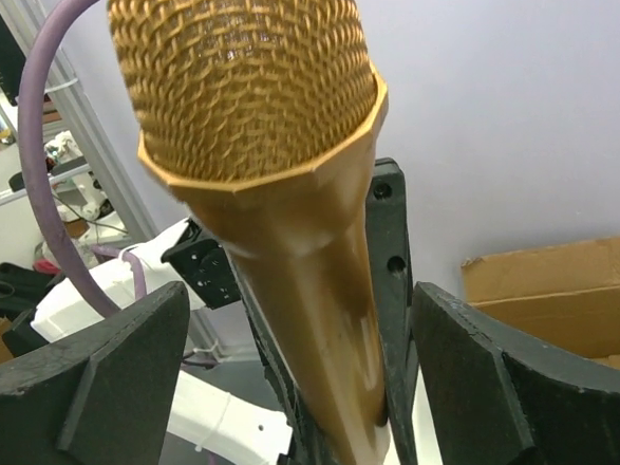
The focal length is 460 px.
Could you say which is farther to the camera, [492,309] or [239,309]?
[239,309]

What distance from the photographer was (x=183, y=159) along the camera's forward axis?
8.5cm

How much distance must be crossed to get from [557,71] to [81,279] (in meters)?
0.52

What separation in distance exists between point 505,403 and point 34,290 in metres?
2.63

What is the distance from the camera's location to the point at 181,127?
0.08 metres

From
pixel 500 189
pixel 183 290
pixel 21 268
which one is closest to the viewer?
pixel 183 290

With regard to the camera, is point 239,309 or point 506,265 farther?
point 239,309

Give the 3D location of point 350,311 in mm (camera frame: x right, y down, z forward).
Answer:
(12, 23, 135)

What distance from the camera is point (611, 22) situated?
0.46 m

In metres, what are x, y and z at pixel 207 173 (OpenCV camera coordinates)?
(-0.019, -0.011, 0.086)

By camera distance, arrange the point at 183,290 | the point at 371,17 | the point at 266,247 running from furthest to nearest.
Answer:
the point at 371,17 > the point at 183,290 > the point at 266,247

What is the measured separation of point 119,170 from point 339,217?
0.65m

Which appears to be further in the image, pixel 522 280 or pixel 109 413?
pixel 522 280

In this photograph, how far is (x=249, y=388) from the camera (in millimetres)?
795

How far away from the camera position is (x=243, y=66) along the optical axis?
3.04 inches

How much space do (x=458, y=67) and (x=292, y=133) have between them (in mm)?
491

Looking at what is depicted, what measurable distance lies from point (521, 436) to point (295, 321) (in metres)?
0.07

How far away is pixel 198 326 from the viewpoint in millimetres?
842

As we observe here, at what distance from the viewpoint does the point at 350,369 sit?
0.15 meters

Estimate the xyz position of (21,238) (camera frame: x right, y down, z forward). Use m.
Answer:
(-1.566, 0.032, 2.465)

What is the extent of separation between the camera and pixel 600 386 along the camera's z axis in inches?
2.57

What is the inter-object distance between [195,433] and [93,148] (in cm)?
41.3

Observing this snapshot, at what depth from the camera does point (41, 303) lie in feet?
1.38
